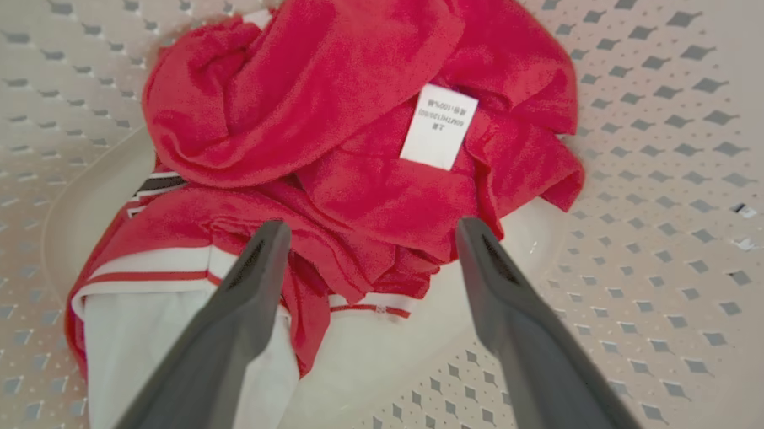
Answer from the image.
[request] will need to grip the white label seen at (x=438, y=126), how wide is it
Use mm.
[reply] 24mm
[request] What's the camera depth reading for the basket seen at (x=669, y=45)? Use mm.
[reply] 139mm
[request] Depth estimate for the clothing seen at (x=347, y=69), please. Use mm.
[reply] 158mm
